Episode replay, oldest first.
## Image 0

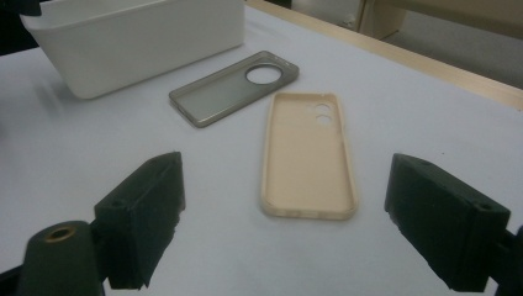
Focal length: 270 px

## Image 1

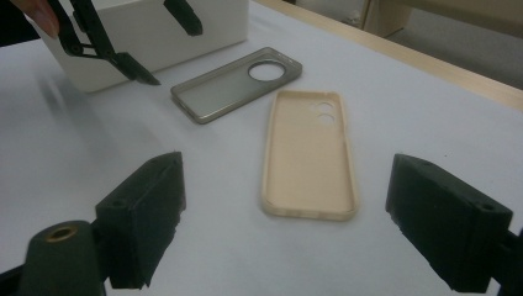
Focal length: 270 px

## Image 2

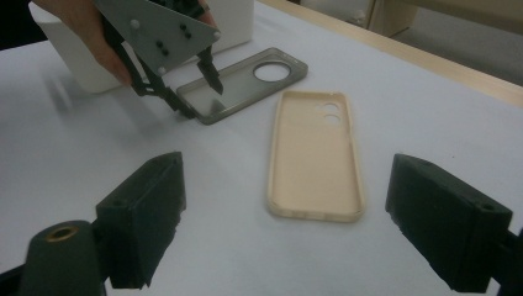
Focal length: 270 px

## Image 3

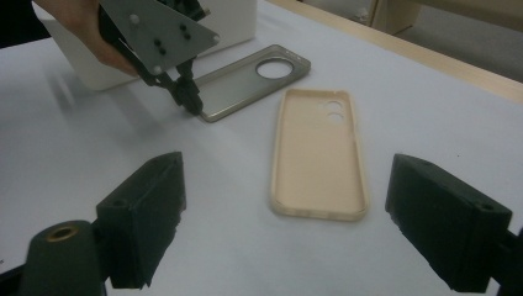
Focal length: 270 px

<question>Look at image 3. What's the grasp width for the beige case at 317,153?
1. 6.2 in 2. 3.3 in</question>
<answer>2</answer>
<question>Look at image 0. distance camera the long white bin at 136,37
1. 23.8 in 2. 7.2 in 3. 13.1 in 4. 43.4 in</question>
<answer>3</answer>
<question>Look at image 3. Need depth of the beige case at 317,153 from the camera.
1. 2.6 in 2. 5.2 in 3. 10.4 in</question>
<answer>3</answer>
